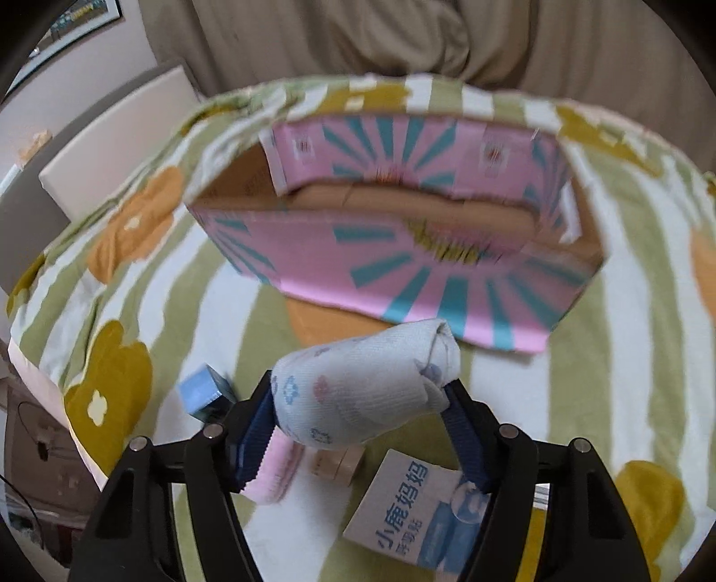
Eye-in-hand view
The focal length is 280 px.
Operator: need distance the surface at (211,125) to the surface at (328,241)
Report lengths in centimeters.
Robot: Roughly 55.4 centimetres
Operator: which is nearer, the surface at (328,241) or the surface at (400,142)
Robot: The surface at (328,241)
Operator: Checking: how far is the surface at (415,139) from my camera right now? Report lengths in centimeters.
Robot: Roughly 23.6 centimetres
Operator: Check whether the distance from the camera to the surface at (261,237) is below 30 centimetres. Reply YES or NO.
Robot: YES
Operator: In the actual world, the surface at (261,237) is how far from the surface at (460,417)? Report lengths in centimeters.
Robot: Roughly 17.6 centimetres
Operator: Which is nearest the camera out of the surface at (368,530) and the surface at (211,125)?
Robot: The surface at (368,530)
